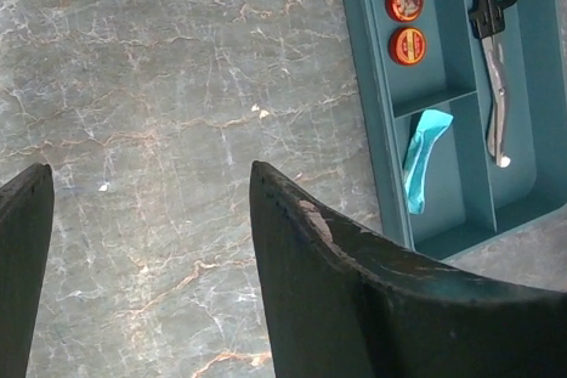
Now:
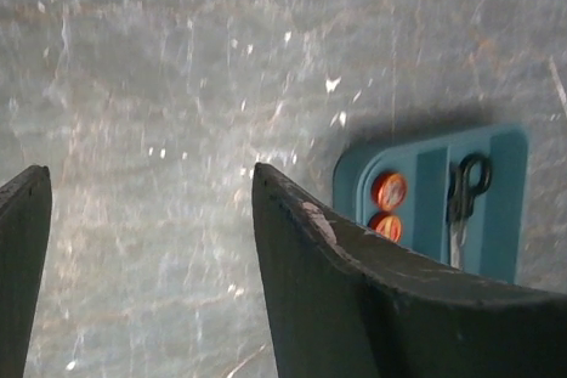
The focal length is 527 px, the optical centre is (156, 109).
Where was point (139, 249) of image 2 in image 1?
[152, 66]
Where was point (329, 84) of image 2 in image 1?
out of view
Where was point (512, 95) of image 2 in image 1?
out of view
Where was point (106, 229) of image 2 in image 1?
[116, 45]
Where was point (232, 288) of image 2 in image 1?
[256, 109]
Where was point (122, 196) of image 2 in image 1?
[127, 12]
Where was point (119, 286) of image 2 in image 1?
[139, 105]
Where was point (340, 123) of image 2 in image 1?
out of view
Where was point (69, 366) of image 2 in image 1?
[102, 188]
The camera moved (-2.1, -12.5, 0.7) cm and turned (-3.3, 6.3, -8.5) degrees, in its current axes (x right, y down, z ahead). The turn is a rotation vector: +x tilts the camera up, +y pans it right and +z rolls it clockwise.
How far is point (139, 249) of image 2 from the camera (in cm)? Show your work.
In image 1: (152, 66)
Lens distortion: small
Corrected for the turn = (152, 66) rotated by (3.3, -6.3, 8.5) degrees = (103, 31)
Disparity in y = 31 − 249 = -218 px
Pixels from centre = 31 − 109 = -78 px
Depth = (focal length × move down − pixels from centre × move ahead) / disparity = (527 × (-12.5) − (-78) × 0.7) / (-218) = (-6587.5 − (-54.6)) / (-218) = -6532.9 / (-218) = 30.0 cm
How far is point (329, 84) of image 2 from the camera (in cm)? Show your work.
In image 1: out of view, so can't triangulate
Depth ≈ 32.7 cm
